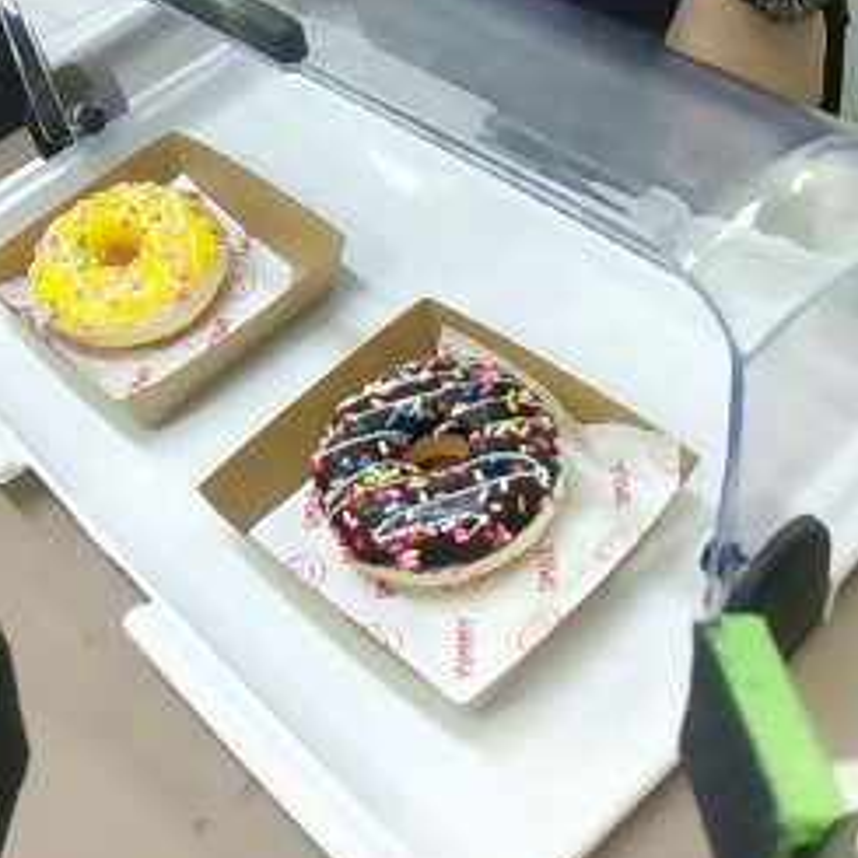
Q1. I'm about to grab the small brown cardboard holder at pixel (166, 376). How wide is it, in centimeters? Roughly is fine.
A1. around 13 cm

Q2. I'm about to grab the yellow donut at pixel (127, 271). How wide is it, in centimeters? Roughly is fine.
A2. around 9 cm

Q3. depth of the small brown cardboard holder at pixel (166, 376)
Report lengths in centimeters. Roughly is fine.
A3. around 54 cm

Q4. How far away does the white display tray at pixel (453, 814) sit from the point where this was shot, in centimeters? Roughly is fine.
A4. around 39 cm

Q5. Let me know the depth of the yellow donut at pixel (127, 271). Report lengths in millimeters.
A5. around 564 mm

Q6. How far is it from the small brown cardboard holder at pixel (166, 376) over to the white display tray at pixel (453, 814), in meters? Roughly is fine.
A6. around 0.22 m

